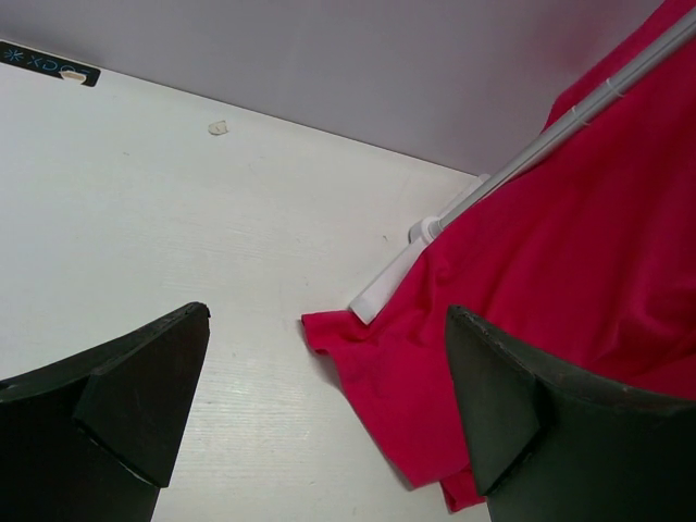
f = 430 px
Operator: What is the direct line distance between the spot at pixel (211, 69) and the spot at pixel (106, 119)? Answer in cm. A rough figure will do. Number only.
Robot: 14
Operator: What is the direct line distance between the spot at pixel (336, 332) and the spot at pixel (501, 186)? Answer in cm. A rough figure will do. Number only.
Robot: 25
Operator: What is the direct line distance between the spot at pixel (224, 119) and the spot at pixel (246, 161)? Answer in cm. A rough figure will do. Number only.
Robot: 8
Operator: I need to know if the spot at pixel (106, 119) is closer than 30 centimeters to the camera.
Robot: No
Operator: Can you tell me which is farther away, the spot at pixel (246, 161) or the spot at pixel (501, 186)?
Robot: spot at pixel (246, 161)
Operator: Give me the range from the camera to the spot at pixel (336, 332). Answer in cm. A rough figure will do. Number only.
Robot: 48
